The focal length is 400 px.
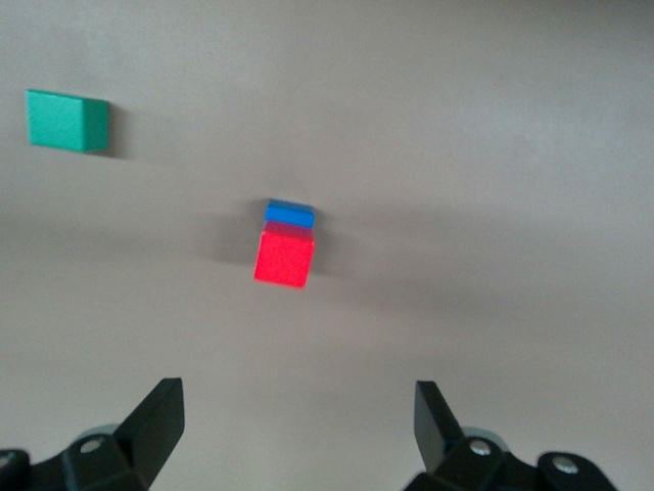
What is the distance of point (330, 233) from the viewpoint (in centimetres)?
46.6

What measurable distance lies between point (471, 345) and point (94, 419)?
1.670 feet

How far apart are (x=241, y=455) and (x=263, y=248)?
0.35 m

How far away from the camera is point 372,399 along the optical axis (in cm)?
53.9

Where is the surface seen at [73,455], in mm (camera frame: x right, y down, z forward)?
(-66, 53, 100)

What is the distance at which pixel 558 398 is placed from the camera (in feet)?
1.85

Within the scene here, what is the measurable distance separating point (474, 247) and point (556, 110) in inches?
6.97

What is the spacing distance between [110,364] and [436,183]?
45.9cm

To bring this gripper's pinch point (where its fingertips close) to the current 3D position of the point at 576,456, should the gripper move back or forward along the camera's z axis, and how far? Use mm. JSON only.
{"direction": "back", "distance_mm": 63}

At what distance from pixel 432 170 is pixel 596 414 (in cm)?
45.0

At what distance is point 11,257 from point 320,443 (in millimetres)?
451

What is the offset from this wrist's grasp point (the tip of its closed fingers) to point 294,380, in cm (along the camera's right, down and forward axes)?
(-3.5, 11.5, 35.7)

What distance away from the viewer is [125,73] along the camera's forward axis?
1.308 ft

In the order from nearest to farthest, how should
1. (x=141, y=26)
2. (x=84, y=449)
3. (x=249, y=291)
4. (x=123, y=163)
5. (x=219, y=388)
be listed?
(x=84, y=449) → (x=141, y=26) → (x=123, y=163) → (x=249, y=291) → (x=219, y=388)

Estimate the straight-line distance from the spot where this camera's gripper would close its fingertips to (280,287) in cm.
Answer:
32.2

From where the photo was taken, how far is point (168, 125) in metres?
0.42

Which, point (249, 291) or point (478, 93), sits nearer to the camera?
point (478, 93)

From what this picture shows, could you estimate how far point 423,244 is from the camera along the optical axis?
47.8 cm

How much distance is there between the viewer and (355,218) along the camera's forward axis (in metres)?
0.46

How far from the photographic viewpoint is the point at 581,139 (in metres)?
0.45

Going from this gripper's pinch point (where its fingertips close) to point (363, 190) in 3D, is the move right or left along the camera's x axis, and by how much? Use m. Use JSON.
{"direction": "right", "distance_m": 0.049}

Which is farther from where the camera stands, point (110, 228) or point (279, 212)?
point (110, 228)

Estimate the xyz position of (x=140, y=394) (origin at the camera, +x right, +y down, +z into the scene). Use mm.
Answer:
(-246, 191, 511)

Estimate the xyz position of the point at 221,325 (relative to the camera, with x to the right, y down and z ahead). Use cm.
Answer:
(-13.5, 9.7, 49.1)

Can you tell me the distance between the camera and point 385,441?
0.56 metres

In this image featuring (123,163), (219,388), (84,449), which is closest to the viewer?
(84,449)
